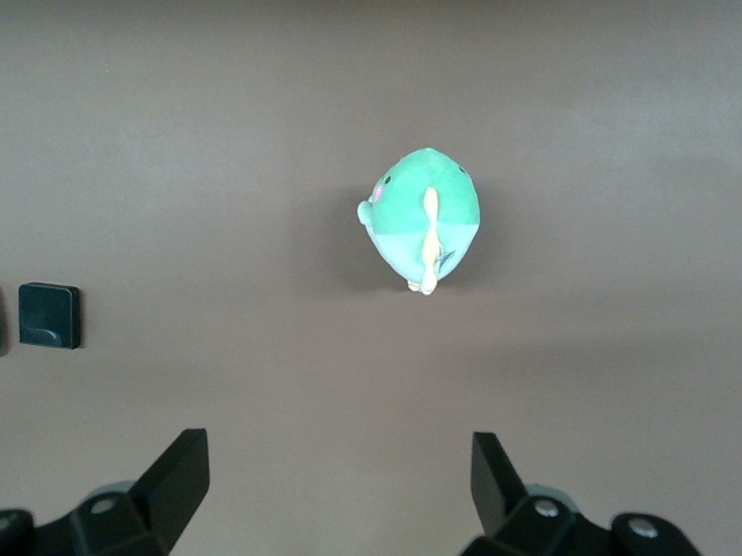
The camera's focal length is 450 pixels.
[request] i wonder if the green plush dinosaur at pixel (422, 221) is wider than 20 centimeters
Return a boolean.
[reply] false
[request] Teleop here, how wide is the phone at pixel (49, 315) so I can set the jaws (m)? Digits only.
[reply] 0.08
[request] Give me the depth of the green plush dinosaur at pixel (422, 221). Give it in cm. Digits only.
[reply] 39
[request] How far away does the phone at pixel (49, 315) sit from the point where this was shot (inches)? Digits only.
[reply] 23
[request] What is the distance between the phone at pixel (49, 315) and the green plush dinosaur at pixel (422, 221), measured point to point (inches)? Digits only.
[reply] 21
